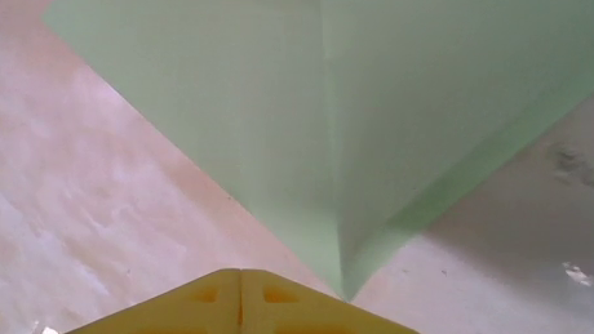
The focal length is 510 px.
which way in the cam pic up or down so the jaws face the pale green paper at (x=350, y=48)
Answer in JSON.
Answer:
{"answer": "up"}
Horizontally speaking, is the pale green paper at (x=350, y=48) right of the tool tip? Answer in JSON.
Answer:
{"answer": true}
